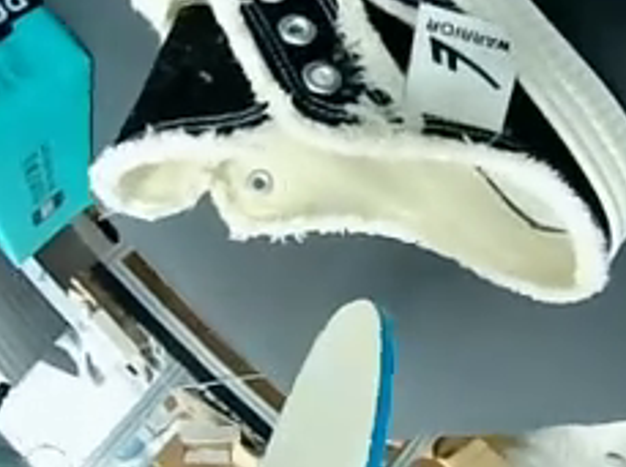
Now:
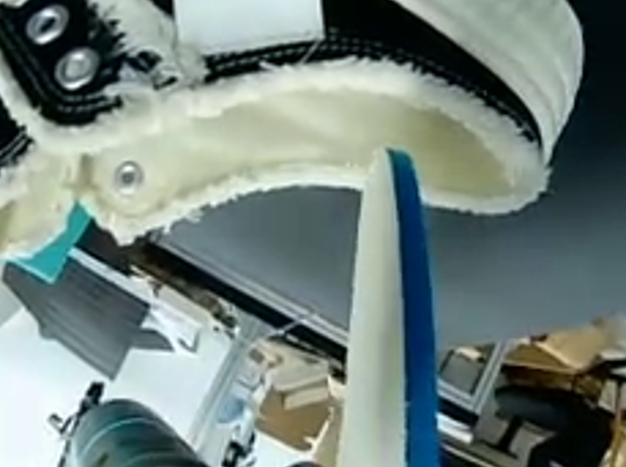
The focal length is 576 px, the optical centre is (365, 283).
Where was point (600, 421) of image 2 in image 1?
out of view
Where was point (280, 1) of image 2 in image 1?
[483, 95]
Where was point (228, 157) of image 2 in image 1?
[354, 196]
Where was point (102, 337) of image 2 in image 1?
[16, 341]
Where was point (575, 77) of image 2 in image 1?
out of view
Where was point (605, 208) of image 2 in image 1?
[609, 324]
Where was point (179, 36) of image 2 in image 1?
[407, 89]
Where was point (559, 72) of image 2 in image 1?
out of view
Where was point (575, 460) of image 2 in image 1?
out of view
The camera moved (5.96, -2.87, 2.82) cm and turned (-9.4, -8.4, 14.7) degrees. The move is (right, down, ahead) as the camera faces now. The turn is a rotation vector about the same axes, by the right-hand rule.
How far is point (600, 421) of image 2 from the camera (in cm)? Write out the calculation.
Match in image 1: out of view, so can't triangulate
Depth ~ 247.8 cm
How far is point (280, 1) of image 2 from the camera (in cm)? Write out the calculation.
Match in image 1: (483, 95)
Lens distortion: too large to triangulate
Depth ~ 12.1 cm
